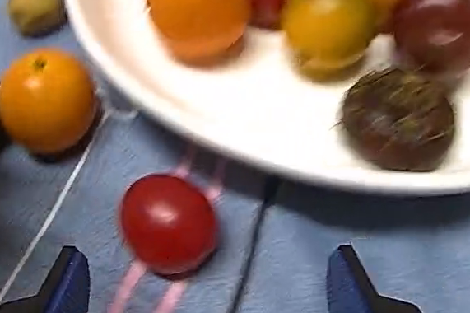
Operator: For the red cherry tomato at (x=167, y=219), the stationary target, which direction must the orange at (x=44, y=96) be moved horizontally in the image?
Robot: Right
Operator: Would the gripper, opening to 2.2 inches, be too small for the red cherry tomato at (x=167, y=219)? True or false?
Robot: False
Operator: What vertical direction in the picture is the red cherry tomato at (x=167, y=219) from the orange at (x=44, y=96), up or down?
Robot: Down
Operator: To bring the white plate at (x=254, y=111) over to the red cherry tomato at (x=167, y=219), does the robot need to move it down or up in the image?
Robot: Down
